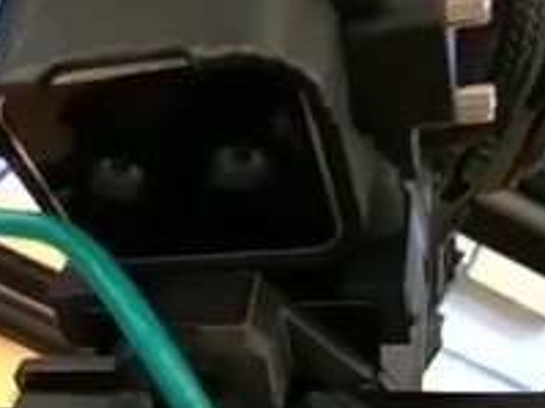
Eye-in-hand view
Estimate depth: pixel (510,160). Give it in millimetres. Approximately 248 mm
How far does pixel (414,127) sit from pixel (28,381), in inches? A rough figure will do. Approximately 3 in
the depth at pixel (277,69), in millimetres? Approximately 109 mm
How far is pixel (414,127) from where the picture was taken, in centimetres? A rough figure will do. Approximately 13 cm
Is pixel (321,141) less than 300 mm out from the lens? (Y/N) Y
